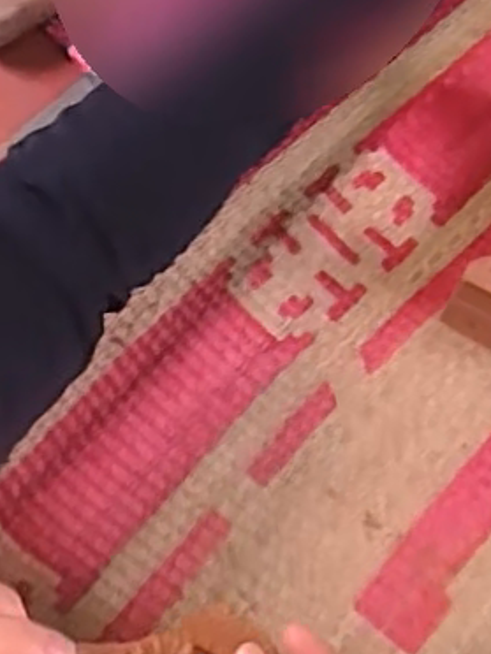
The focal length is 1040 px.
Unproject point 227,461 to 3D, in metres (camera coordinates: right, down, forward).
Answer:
(-0.010, 0.078, 0.614)

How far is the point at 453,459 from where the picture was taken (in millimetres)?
619

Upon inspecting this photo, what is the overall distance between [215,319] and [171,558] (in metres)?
0.142

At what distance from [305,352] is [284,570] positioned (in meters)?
0.129

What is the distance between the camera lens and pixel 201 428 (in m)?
0.620

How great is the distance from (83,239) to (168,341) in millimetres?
126

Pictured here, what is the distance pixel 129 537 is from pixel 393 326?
20.4 cm

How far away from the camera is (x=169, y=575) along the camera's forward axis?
59.3 centimetres

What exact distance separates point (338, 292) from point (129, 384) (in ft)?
0.461

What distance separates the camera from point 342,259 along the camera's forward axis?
64.7cm

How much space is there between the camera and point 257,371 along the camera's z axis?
63.1 cm

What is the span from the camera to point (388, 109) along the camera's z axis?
688mm

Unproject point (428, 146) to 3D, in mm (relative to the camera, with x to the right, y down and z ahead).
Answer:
(119, -118, 667)

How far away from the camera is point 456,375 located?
0.634 m

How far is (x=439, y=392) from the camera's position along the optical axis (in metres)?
0.631

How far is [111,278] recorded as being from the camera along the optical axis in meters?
0.524

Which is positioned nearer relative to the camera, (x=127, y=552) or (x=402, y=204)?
(x=127, y=552)

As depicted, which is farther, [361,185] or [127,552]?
[361,185]

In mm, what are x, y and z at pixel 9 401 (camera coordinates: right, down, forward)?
(-114, 36, 508)

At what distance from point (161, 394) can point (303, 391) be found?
0.086 meters
